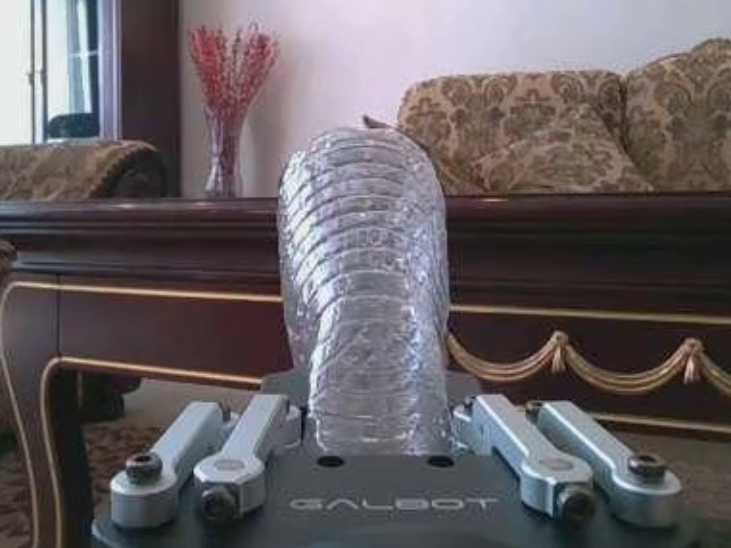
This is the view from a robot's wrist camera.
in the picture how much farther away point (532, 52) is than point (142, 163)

~0.91 metres

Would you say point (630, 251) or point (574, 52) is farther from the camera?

point (574, 52)

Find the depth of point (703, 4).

~2.49 metres

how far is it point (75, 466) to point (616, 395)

~0.69 metres

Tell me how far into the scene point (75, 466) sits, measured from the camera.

~0.99 metres

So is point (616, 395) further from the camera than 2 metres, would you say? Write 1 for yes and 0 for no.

0

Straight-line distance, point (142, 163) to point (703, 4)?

~1.91 metres

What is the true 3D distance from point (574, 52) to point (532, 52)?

~0.15 metres

